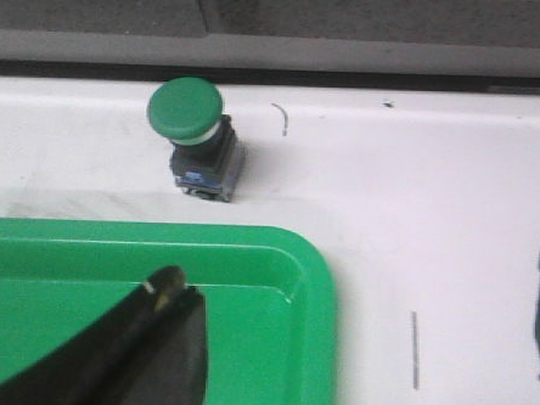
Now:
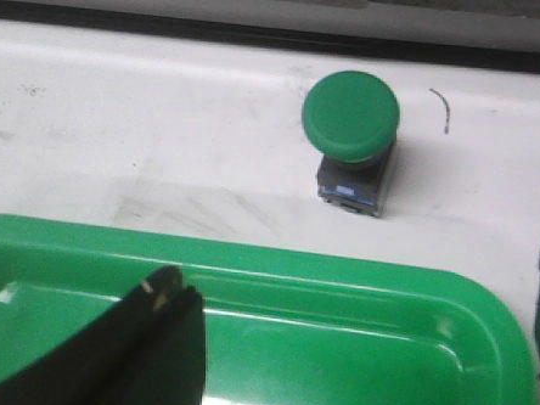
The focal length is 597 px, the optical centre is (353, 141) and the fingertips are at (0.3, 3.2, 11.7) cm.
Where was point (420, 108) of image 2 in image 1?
[263, 118]
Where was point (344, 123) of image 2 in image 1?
[179, 112]
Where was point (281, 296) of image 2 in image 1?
[143, 260]
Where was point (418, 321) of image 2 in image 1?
[253, 270]
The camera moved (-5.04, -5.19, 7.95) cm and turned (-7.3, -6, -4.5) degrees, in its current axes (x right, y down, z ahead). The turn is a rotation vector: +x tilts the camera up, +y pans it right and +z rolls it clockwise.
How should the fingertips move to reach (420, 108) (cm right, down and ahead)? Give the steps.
In image 1: (263, 118)
Lens distortion: small
Without the rotation = (263, 118) rotated by (7.3, 6, 4.5) degrees = (330, 37)
Parallax in x = 330 - 420 = -90 px
Pixels from centre = 330 - 353 = -23 px
Depth = (focal length * move right - pixels from centre * move ahead) / parallax = (597 * (-5.04) - (-23) * 7.95) / (-90) = (-3008.88 - (-182.85)) / (-90) = -2826.03 / (-90) = 31.4 cm
Right of the camera = (x - centre x) * depth / focal length = (420 - 353) * 31.4 / 597 = 3.5 cm
Down from the camera = (y - centre y) * depth / focal length = (108 - 141) * 31.4 / 597 = -1.7 cm
Offset = (right, down, depth) - fingertips = (3.5, -1.7, 31.4) - (0.3, 3.2, 11.7) = (3.2, -4.9, 19.7) cm
If I closed now, would that point be between the fingertips? no
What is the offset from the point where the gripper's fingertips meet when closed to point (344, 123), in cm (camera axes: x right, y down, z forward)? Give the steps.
In image 1: (179, 112)
Lens distortion: small
Without the rotation = (179, 112) rotated by (7.3, 6, 4.5) degrees = (249, 25)
Parallax in y = 25 - 123 = -98 px
Pixels from centre = 25 - 141 = -116 px
Depth = (focal length * move down - pixels from centre * move ahead) / parallax = (597 * (-5.19) - (-116) * 7.95) / (-98) = (-3098.43 - (-922.2)) / (-98) = -2176.23 / (-98) = 22.2 cm
Right of the camera = (x - centre x) * depth / focal length = (344 - 353) * 22.2 / 597 = -0.3 cm
Down from the camera = (y - centre y) * depth / focal length = (123 - 141) * 22.2 / 597 = -0.7 cm
Offset = (right, down, depth) - fingertips = (-0.3, -0.7, 22.2) - (0.3, 3.2, 11.7) = (-0.6, -3.9, 10.5) cm
If I closed now, would that point be between the fingertips? no
